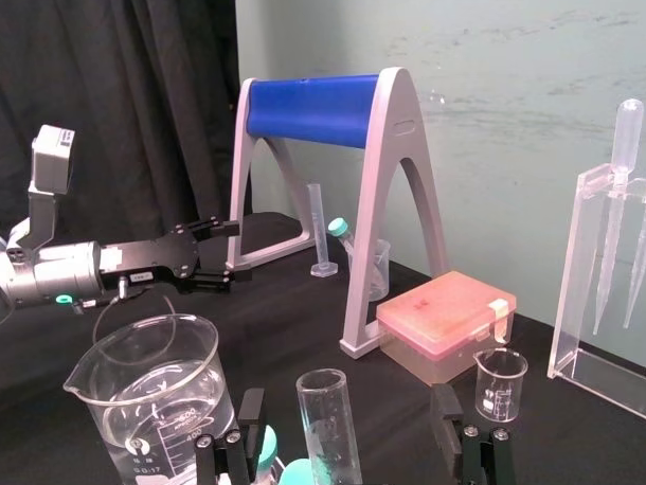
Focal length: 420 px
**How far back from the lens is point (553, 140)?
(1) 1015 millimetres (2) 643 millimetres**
(2)

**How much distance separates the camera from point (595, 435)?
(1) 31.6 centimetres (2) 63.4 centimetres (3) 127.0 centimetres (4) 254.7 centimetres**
(1)

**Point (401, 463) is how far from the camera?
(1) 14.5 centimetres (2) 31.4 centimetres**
(2)

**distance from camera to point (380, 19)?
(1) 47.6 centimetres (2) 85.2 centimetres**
(2)

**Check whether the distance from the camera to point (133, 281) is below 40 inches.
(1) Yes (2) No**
(1)

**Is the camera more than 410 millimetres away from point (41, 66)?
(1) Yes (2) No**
(1)

